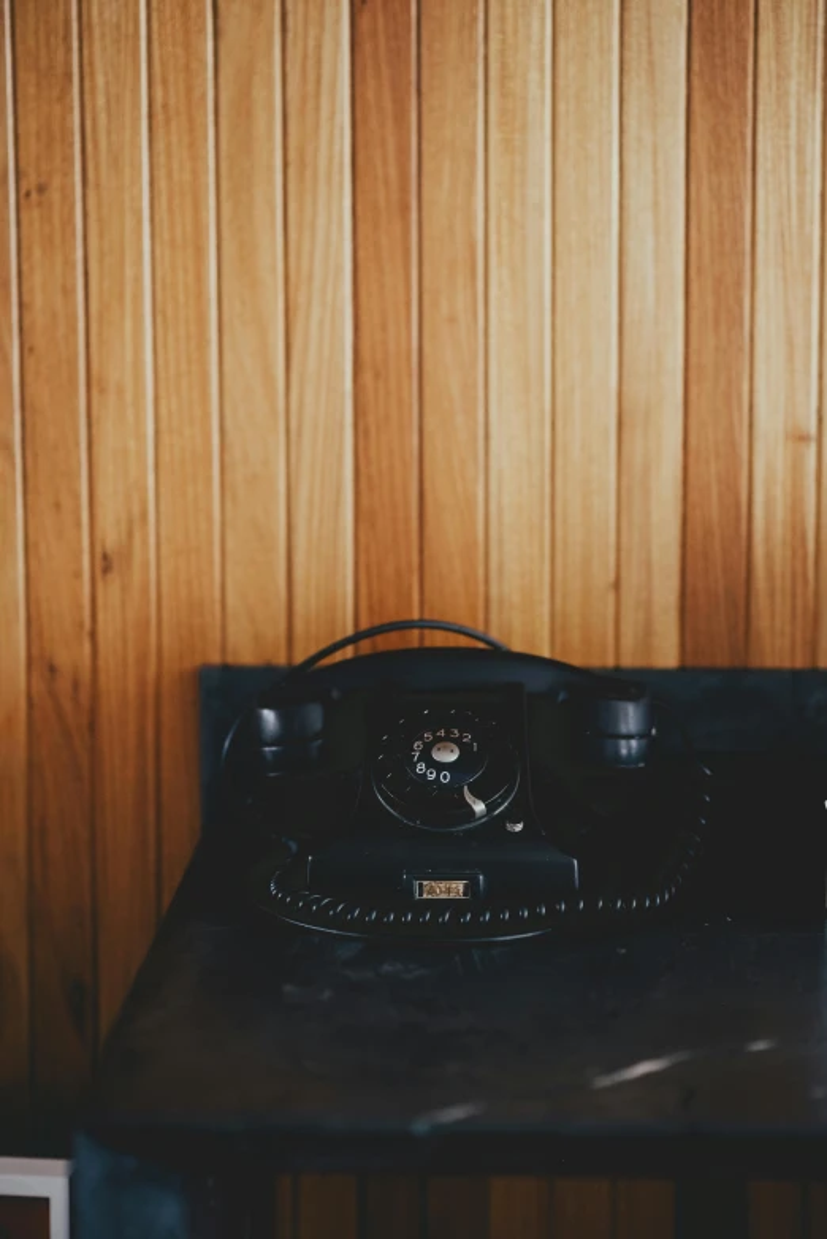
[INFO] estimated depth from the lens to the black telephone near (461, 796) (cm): 86.7
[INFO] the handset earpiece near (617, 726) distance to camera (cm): 90.2
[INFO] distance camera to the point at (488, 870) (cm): 82.1
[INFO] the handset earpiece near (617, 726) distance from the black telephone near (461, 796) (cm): 9.8
